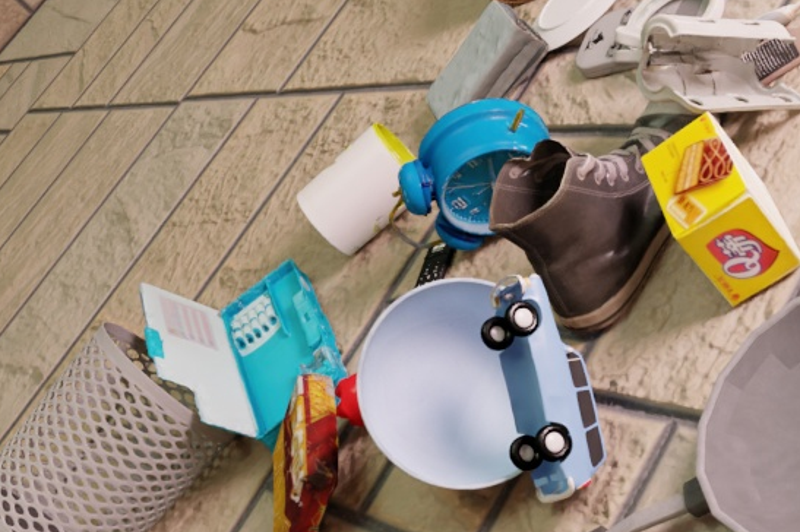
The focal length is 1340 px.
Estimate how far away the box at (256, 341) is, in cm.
122.6
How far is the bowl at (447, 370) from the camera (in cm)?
96.7
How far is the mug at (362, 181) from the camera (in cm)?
129.5
